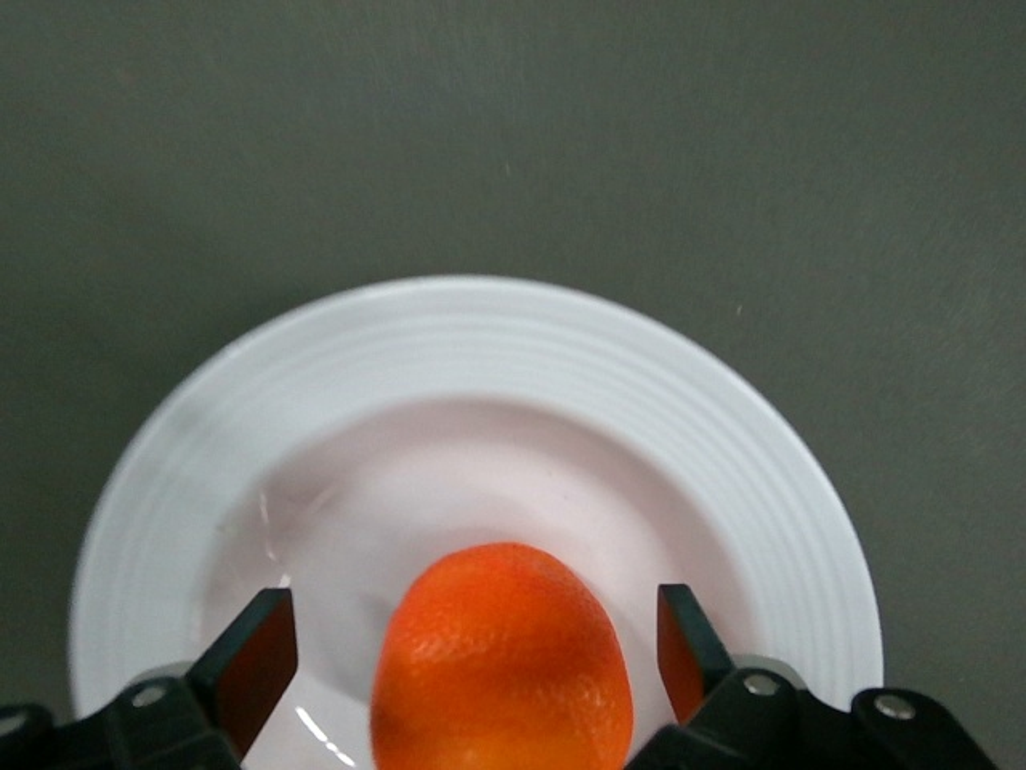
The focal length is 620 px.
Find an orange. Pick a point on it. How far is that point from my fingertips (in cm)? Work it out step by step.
Where the fingertips would meet: at (478, 626), depth ≈ 16.4 cm
Orange: at (500, 658), depth ≈ 13.3 cm
Forward = object depth - fingertip depth = 13.3 - 16.4 = -3.1 cm
Right of the fingertips ≈ 0.7 cm
Down from the fingertips ≈ -0.5 cm
Straight-line distance = √(forward² + right² + down²) = √((-3.1)² + 0.7² + (-0.5)²) = 3.2 cm
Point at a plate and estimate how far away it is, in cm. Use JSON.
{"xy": [481, 345], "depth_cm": 16.1}
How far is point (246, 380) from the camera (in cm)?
16.1
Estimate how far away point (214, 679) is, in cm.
11.4
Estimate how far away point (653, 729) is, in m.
0.187
